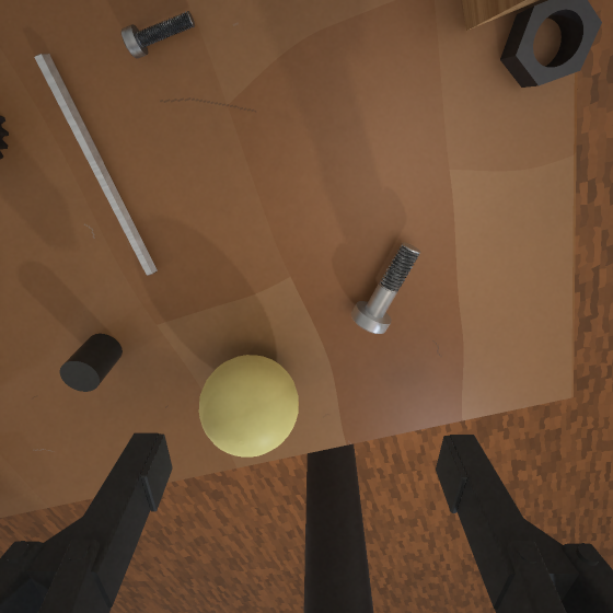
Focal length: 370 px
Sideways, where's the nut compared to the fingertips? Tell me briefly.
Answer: 7.5 centimetres right, more or less.
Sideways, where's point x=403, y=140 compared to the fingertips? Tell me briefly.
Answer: 3.3 centimetres right, more or less.
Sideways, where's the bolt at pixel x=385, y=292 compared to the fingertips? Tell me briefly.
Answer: 3.0 centimetres right, more or less.
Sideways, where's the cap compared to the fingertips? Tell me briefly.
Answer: 8.3 centimetres left, more or less.
